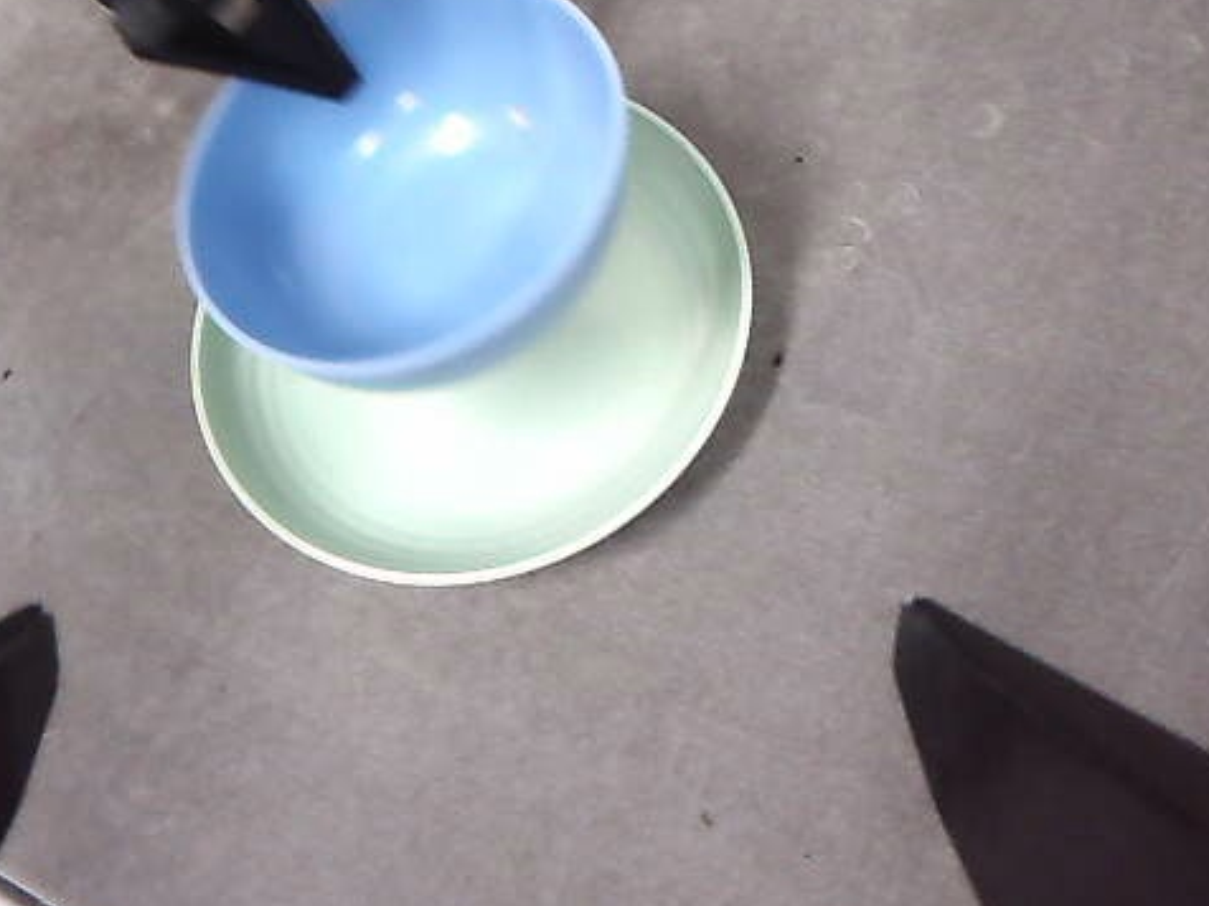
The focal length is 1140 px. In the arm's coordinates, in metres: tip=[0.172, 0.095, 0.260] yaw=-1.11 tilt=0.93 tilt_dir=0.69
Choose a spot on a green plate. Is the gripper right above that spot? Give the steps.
Green plate: pixel (481, 480)
Spot straight below the gripper: (714, 884)
Offset right in the image ≈ -0.065 m
Offset up in the image ≈ 0.125 m
Image right, in the arm's axes = (cos(yaw), sin(yaw)) = (cos(-1.11), sin(-1.11)) = (0.445, -0.896)
Image up, in the arm's axes = (-sin(yaw), cos(yaw)) = (0.896, 0.445)
Move = offset right × image right + offset up × image up = -0.065 × (0.445, -0.896) + 0.125 × (0.896, 0.445) = (0.083, 0.114) m
Goal = tip + move = (0.172, 0.095) + (0.083, 0.114) = (0.255, 0.209) m
Length of the move = √(0.083² + 0.114²) = 0.141 m
Lined up (within 0.02 m)? 0.141 ≥ 0.02, so no
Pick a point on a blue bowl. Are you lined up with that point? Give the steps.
Blue bowl: pixel (389, 234)
Spot straight below the gripper: (714, 884)
Offset right in the image ≈ -0.081 m
Offset up in the image ≈ 0.188 m
Image right, in the arm's axes = (cos(yaw), sin(yaw)) = (cos(-1.11), sin(-1.11)) = (0.445, -0.896)
Image up, in the arm's axes = (-sin(yaw), cos(yaw)) = (0.896, 0.445)
Move = offset right × image right + offset up × image up = -0.081 × (0.445, -0.896) + 0.188 × (0.896, 0.445) = (0.132, 0.156) m
Goal = tip + move = (0.172, 0.095) + (0.132, 0.156) = (0.304, 0.251) m
Length of the move = √(0.132² + 0.156²) = 0.204 m
Lined up (within 0.02 m)? 0.204 ≥ 0.02, so no
